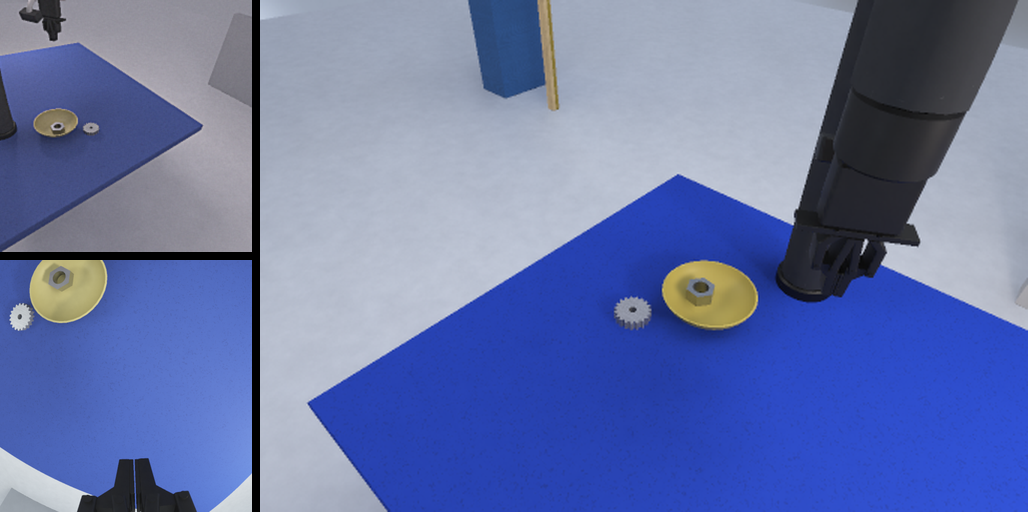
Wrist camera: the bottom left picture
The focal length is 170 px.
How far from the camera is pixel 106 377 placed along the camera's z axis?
0.317 metres

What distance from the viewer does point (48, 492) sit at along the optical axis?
1.308 metres

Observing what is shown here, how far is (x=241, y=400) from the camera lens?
0.323m

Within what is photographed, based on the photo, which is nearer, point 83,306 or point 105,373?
point 83,306

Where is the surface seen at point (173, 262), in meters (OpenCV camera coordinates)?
(0.084, -0.222, 0.246)

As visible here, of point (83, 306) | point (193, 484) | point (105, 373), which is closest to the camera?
point (83, 306)

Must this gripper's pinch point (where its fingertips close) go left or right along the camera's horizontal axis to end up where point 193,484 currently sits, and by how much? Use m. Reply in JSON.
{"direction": "right", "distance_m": 0.182}

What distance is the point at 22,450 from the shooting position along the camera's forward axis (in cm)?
38.6

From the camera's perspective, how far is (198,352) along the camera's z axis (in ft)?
0.973

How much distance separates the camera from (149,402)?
330 millimetres

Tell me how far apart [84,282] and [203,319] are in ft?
0.734

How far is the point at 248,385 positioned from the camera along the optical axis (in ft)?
1.024

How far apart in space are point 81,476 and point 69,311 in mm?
390

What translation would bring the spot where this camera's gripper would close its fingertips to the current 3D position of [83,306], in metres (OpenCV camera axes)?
(-0.078, -0.189, 0.164)

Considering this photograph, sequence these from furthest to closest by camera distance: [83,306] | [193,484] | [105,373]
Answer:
[193,484] > [105,373] > [83,306]

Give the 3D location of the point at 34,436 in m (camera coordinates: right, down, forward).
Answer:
(-0.222, 0.124, 0.368)

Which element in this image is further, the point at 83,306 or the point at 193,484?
the point at 193,484

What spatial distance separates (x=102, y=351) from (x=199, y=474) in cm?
38.9

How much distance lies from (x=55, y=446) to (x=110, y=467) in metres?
0.142

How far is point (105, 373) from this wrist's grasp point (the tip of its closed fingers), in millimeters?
229

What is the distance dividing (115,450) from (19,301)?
0.380m

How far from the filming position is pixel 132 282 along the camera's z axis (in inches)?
10.34

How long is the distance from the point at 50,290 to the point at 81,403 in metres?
0.226

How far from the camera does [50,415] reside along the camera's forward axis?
347 millimetres

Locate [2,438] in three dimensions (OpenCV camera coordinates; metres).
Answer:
(-0.345, 0.146, 0.380)
